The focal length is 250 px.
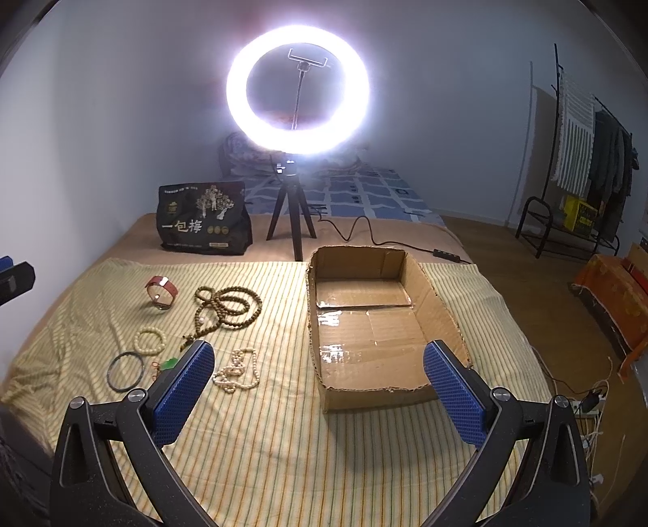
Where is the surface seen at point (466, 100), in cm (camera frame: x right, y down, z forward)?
(104.6, -119.6, 123.4)

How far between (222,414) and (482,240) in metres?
1.74

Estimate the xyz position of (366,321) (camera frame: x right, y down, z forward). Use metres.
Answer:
(0.069, 0.076, 0.354)

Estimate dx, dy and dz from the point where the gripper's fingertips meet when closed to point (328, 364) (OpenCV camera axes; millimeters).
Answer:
(11, 79, 161)

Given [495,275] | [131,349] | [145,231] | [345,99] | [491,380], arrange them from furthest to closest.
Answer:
[495,275], [145,231], [345,99], [131,349], [491,380]

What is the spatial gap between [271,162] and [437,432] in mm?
1265

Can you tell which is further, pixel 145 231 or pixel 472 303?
pixel 145 231

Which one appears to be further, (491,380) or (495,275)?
(495,275)

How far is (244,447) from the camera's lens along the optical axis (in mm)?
199

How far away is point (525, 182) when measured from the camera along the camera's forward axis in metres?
1.46

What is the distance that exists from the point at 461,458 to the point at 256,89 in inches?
24.22

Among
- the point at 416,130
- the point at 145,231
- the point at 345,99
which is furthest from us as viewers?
the point at 416,130

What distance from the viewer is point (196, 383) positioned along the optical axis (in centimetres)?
8.4

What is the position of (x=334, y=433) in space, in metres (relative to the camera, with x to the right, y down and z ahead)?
(0.017, 0.170, 0.219)

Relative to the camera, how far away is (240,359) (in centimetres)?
29.3

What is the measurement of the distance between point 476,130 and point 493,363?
71.18 inches

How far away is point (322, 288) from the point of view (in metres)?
0.41

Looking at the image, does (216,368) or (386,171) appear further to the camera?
(386,171)

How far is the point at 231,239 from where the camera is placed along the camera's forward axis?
1.646 ft

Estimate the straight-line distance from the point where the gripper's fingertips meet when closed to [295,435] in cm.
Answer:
16.2

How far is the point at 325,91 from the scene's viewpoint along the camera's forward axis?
14.73 inches

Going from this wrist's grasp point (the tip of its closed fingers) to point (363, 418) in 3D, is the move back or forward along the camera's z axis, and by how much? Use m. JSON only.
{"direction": "forward", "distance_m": 0.104}

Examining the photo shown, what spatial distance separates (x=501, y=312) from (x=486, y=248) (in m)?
1.22

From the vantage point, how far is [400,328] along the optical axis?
1.127 feet

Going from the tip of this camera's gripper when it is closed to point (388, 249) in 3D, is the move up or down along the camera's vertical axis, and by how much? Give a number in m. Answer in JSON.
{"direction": "up", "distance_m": 0.071}

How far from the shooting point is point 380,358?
0.975ft

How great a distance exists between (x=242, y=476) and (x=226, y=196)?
491 mm
